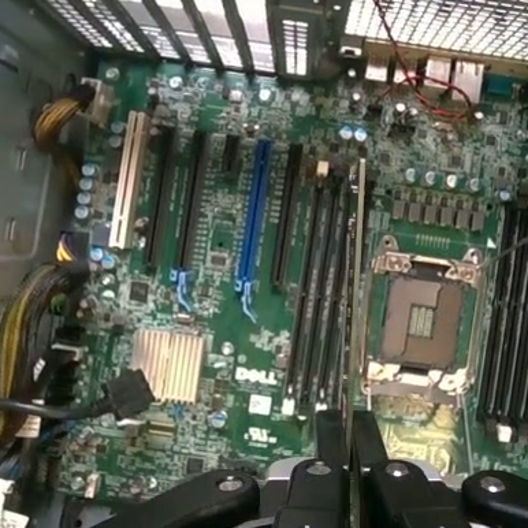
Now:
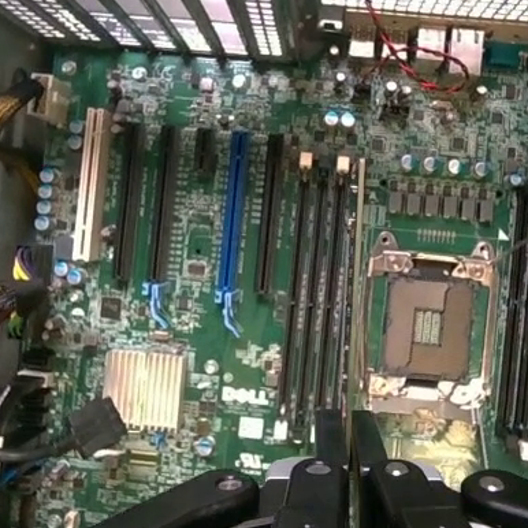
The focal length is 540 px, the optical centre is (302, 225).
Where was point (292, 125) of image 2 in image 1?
[310, 136]
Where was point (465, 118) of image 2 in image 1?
[463, 139]
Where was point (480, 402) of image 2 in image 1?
[465, 390]
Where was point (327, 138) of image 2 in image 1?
[341, 150]
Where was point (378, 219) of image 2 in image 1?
[382, 224]
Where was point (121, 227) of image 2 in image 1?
[153, 219]
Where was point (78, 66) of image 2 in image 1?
[121, 73]
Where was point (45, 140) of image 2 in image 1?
[86, 137]
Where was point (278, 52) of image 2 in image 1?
[302, 72]
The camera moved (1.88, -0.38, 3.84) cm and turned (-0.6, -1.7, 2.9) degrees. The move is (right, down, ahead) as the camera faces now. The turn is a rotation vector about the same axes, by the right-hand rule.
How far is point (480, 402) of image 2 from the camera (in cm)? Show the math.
Match in image 1: (465, 390)
Lens distortion: small
With the camera's turn undone = (465, 390) rotated by (0.6, 1.7, -2.9) degrees = (490, 376)
Parallax in y = 376 - 402 = -26 px
Pixels from centre = 376 - 225 = 151 px
Depth = (focal length * move down - pixels from centre * move ahead) / parallax = (540 * (-0.38) - 151 * 3.84) / (-26) = (-205.2 - 579.84) / (-26) = -785.04 / (-26) = 30.2 cm
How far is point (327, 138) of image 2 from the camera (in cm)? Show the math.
Match in image 1: (341, 150)
Lens distortion: small
With the camera's turn undone = (341, 150) rotated by (0.6, 1.7, -2.9) degrees = (353, 142)
Parallax in x = 353 - 327 = 26 px
Pixels from centre = 353 - 302 = 51 px
Depth = (focal length * move right - pixels from centre * move ahead) / parallax = (540 * 1.88 - 51 * 3.84) / 26 = (1015.2 - 195.84) / 26 = 819.36 / 26 = 31.5 cm
